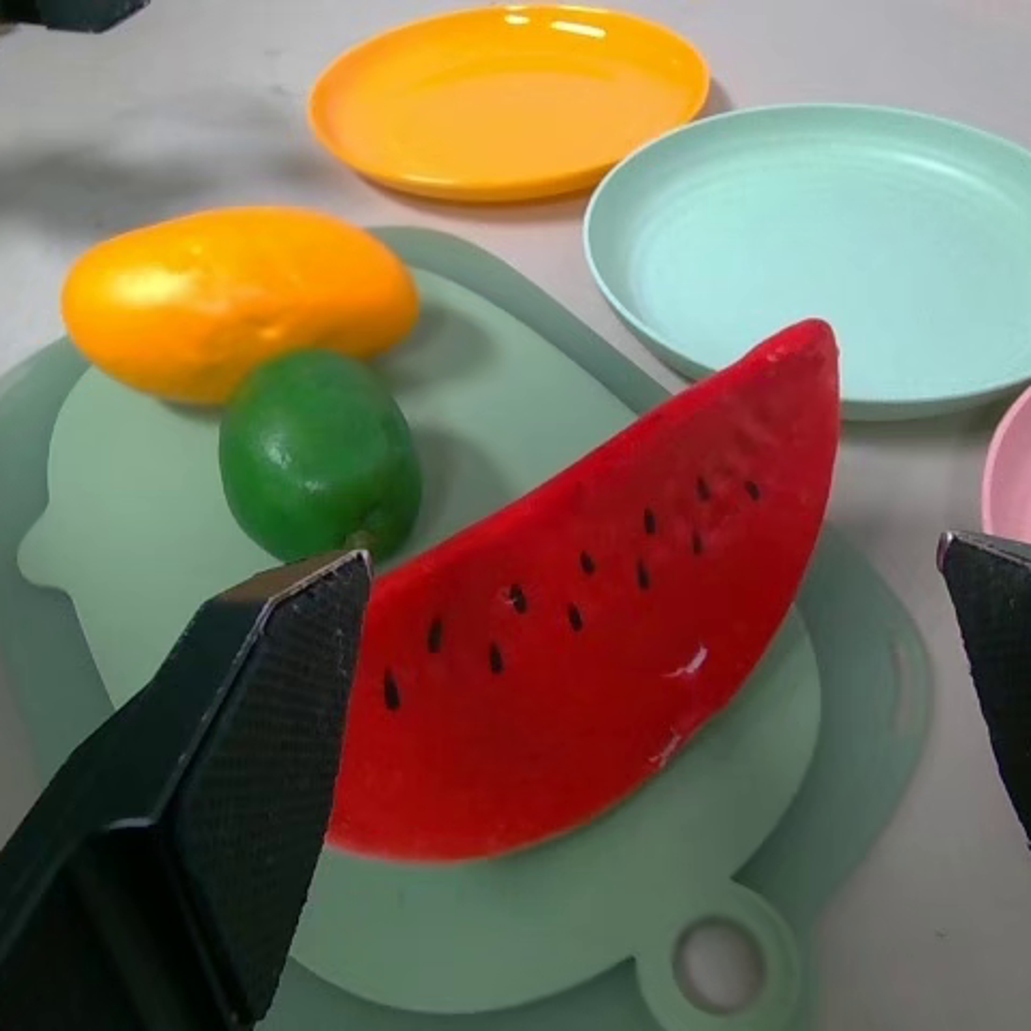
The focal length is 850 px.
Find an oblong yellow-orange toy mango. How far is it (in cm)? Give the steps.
Location: (177, 306)
Endpoints: (79, 347), (388, 249)
Apparent span = √((388 - 79)² + (347 - 249)²) = 324 px
True span ≈ 10.1 cm
Distance = focal length · true span / apparent span = 850 · 10.1 / 324 = 26.5 cm
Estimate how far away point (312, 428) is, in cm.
22.3
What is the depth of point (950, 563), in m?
0.10
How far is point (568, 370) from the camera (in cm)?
30.0
